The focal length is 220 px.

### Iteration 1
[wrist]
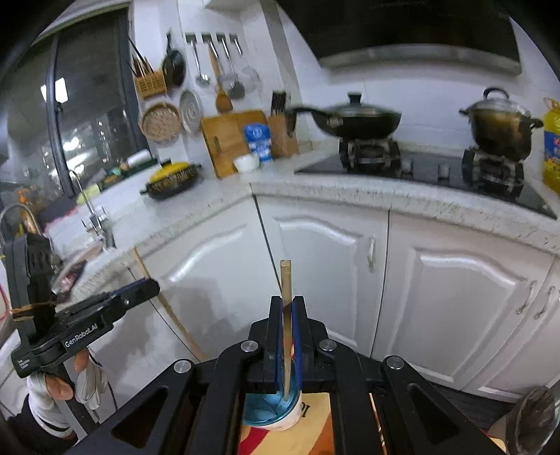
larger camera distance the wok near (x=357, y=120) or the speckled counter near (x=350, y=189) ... wok
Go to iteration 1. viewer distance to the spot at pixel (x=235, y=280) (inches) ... 29.1

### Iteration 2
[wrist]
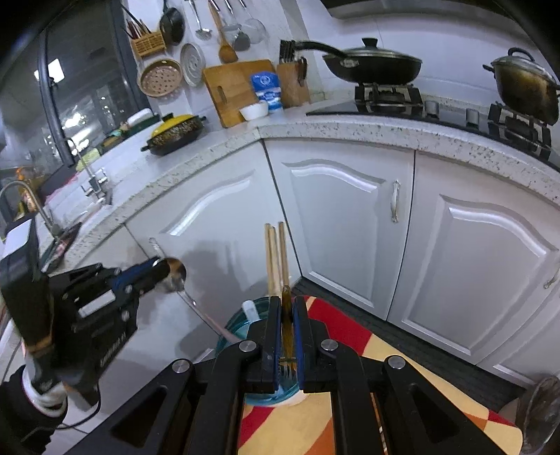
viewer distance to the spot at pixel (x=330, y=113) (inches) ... 17.9
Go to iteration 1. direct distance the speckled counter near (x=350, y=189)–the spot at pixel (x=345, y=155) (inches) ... 14.1
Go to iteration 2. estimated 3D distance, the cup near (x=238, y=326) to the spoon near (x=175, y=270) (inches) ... 4.3
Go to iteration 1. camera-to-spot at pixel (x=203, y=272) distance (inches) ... 25.0
